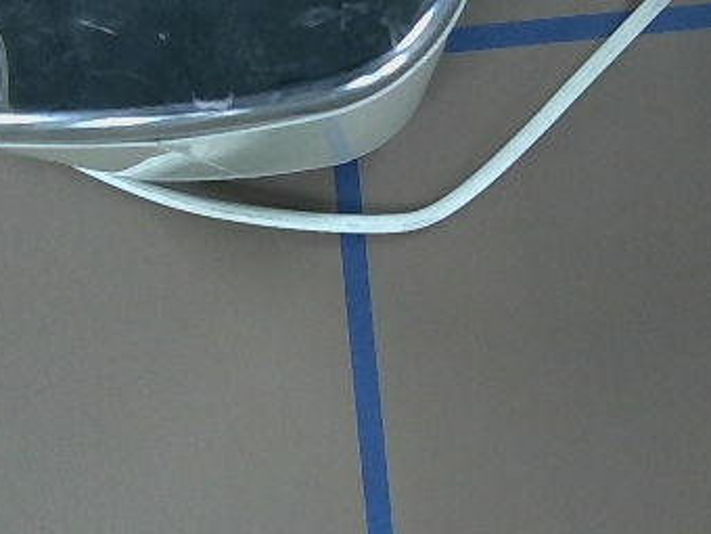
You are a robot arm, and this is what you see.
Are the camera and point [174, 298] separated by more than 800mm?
no
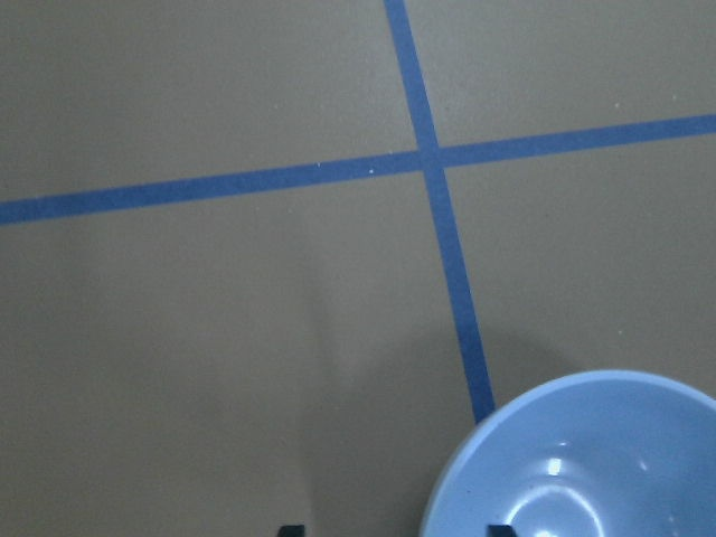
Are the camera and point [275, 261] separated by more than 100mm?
yes
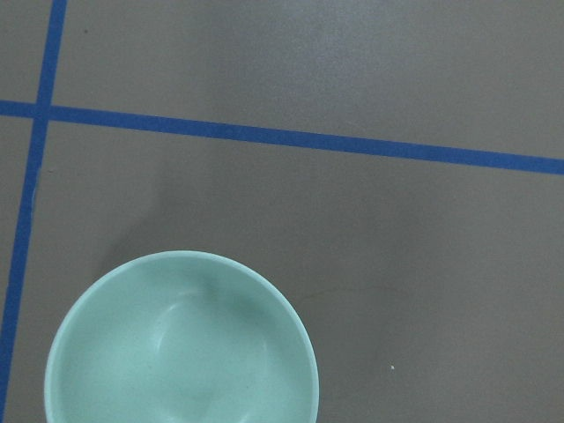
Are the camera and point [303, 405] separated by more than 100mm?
yes
